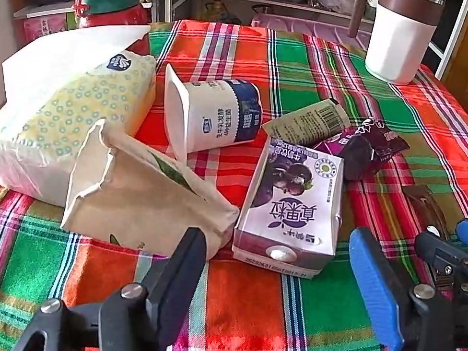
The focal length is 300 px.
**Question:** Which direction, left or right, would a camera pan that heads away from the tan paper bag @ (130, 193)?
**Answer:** right

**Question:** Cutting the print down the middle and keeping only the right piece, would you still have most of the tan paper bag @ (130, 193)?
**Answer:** no

